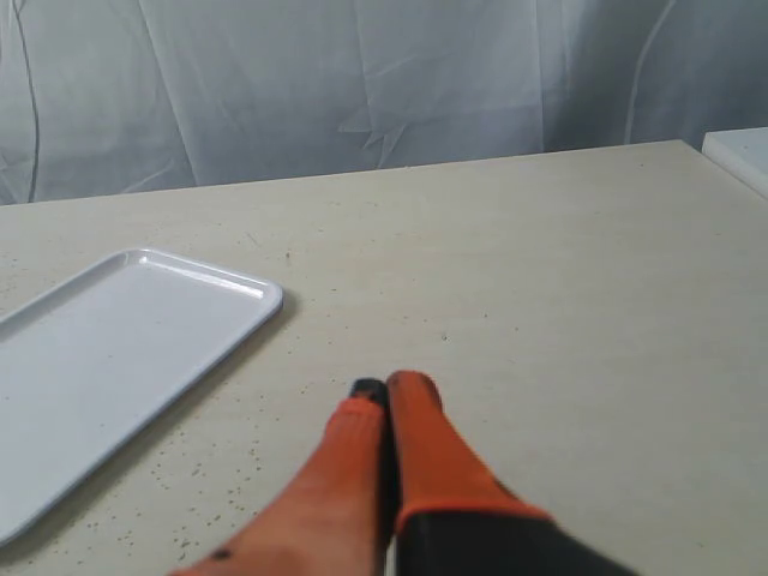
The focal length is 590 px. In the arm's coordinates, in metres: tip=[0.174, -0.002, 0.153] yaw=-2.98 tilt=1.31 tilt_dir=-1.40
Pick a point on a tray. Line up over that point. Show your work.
Tray: at (109, 361)
Spot straight below the gripper: below the image
Gap right in the image ≈ -0.190 m
Gap up in the image ≈ 0.213 m
Image right, in the arm's axes = (cos(yaw), sin(yaw)) = (cos(-2.98), sin(-2.98)) = (-0.987, -0.161)
Image up, in the arm's axes = (-sin(yaw), cos(yaw)) = (0.161, -0.987)
Move = gap right · image right + gap up · image up = -0.190 · (-0.987, -0.161) + 0.213 · (0.161, -0.987) = (0.222, -0.180) m
New position = tip + move = (0.174, -0.002) + (0.222, -0.180) = (0.396, -0.182) m
Length of the move = √(0.222² + (-0.180)²) = 0.286 m
Lined up already (within 0.02 m)? 0.286 ≥ 0.02, so no
